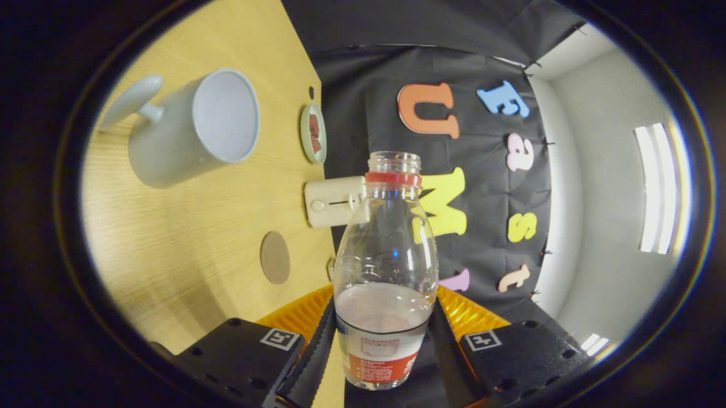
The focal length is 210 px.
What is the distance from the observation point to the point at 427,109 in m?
0.826

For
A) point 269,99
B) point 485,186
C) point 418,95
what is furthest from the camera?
point 485,186

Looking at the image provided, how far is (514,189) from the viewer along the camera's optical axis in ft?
3.077

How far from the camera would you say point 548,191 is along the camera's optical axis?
3.159ft

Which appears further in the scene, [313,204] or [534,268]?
[534,268]

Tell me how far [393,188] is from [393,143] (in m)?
0.789

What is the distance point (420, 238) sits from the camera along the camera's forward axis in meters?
0.100

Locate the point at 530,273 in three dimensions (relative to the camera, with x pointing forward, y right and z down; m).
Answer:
(1.050, 1.190, 0.582)

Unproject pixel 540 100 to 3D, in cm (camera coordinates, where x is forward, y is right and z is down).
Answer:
(88.1, 124.3, -87.9)

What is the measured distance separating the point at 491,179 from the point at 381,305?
1067mm

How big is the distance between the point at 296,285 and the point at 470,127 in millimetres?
1031

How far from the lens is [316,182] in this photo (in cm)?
50.0

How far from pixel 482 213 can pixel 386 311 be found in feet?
3.403

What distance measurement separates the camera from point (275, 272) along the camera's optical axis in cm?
32.5

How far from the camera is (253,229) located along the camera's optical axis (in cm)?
29.3

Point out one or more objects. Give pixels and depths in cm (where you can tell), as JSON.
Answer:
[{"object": "wooden table", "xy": [182, 248]}, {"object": "round brown coaster", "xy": [274, 258], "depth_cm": 33.5}, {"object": "clear plastic bottle", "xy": [386, 248]}, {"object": "small dish", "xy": [313, 132]}, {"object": "white cup", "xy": [191, 128]}]

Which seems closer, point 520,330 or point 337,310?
point 520,330

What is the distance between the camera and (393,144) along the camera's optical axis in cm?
83.2
